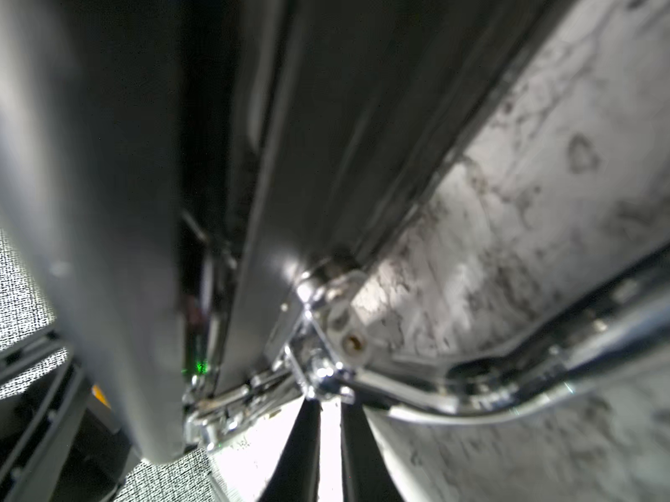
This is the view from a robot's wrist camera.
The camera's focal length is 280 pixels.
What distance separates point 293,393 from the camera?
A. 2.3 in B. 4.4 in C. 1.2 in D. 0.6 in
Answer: B. 4.4 in
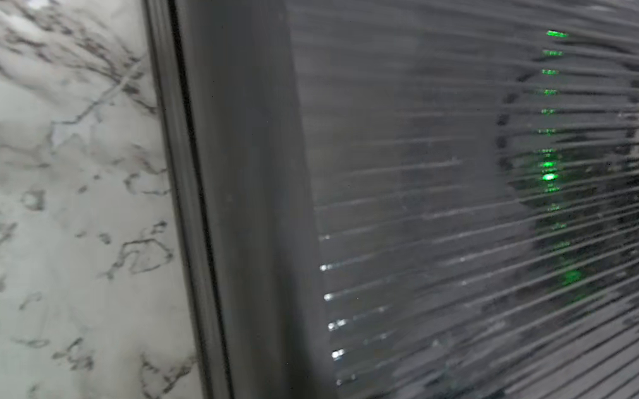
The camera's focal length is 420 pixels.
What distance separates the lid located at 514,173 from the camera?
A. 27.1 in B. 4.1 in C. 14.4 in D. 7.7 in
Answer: B. 4.1 in
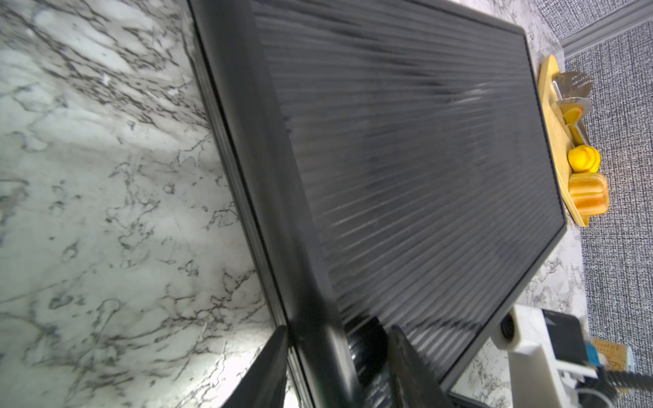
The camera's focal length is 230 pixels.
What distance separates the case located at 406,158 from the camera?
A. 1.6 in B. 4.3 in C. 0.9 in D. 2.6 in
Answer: B. 4.3 in
